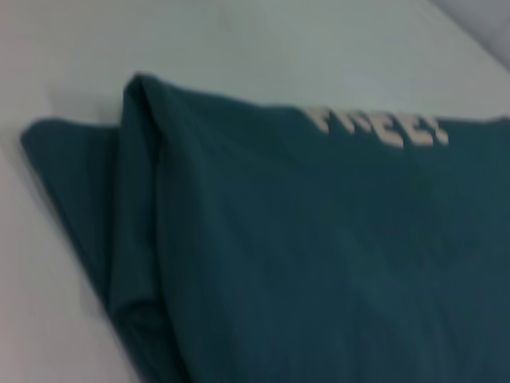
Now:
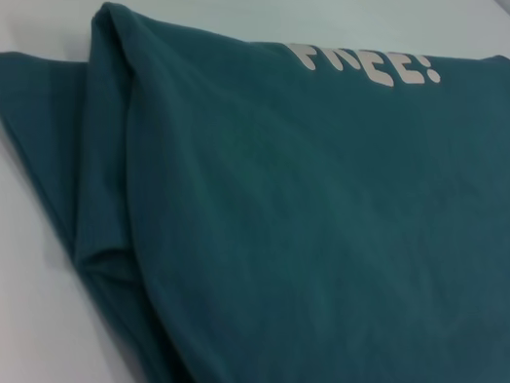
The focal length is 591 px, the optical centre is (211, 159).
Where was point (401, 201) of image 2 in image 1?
[414, 258]
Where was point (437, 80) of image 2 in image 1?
[445, 141]
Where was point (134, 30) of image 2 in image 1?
[162, 98]
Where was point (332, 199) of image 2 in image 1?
[347, 255]
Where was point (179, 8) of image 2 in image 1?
[200, 75]
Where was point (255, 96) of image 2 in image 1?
[272, 157]
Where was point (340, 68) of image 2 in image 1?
[352, 130]
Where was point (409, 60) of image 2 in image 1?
[418, 122]
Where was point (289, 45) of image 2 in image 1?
[305, 107]
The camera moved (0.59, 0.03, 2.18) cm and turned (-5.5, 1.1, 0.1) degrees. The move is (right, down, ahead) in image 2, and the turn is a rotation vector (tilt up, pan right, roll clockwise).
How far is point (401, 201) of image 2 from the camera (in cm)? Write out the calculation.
Same point in image 1: (414, 258)
Lens distortion: small
With the camera's turn undone = (414, 258) rotated by (5.5, -1.1, -0.1) degrees = (399, 200)
Parallax in x = 399 − 401 = -2 px, too small to triangulate
Estimated depth ≈ 36.7 cm
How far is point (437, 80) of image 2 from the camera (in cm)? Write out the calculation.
Same point in image 1: (445, 141)
Lens distortion: small
With the camera's turn undone = (445, 141) rotated by (5.5, -1.1, -0.1) degrees = (434, 84)
Parallax in y = 84 − 80 = 4 px, too small to triangulate
Estimated depth ≈ 50.9 cm
